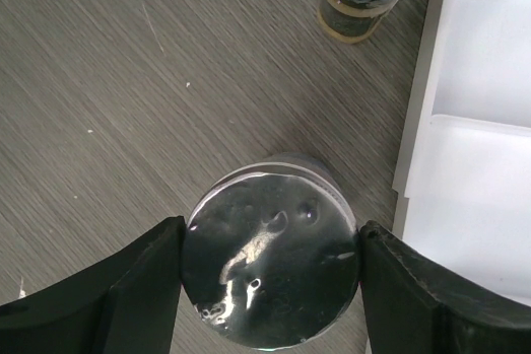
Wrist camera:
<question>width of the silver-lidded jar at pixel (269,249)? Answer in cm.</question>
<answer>5.6</answer>
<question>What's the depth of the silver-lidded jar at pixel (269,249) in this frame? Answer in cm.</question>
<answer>13.2</answer>
